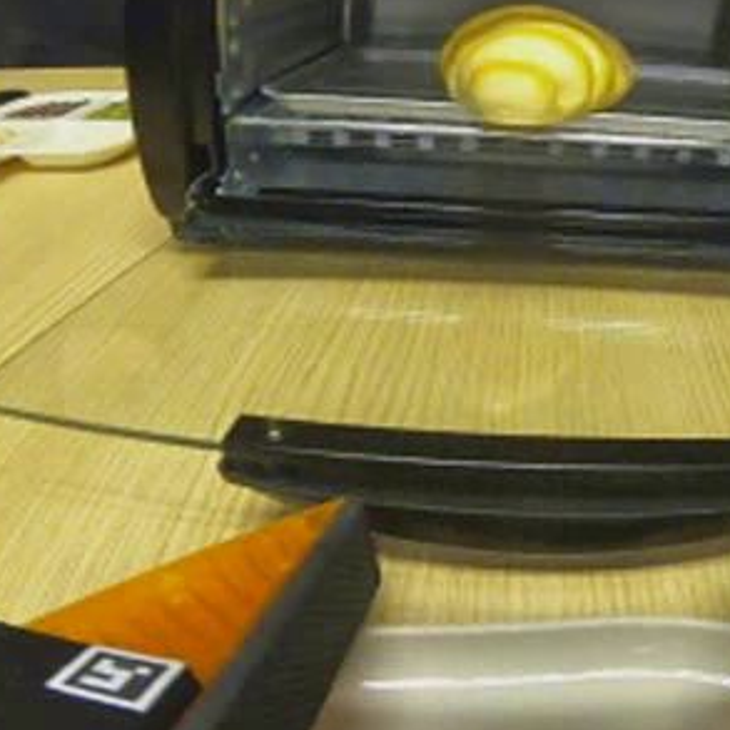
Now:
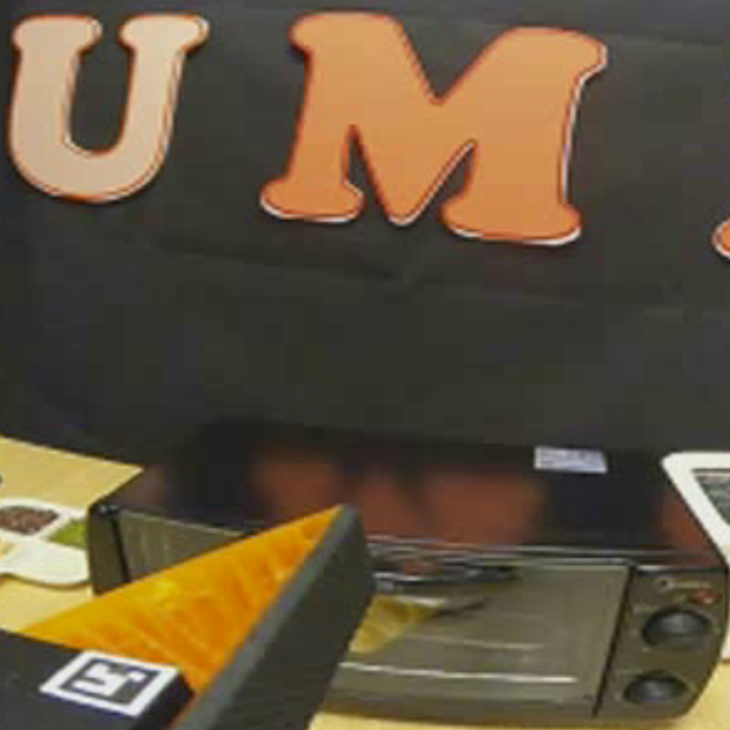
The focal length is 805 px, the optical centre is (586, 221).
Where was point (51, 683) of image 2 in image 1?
on the gripper
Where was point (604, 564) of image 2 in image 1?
out of view
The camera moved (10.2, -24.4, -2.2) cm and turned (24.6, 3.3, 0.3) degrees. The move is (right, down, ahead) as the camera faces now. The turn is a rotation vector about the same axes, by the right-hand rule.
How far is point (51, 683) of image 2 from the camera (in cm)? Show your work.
Match in image 1: it moves with the camera, so can't triangulate
Depth by eye ≈ 6.0 cm
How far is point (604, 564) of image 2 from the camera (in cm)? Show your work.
Match in image 1: out of view, so can't triangulate
Depth by eye ≈ 50.7 cm
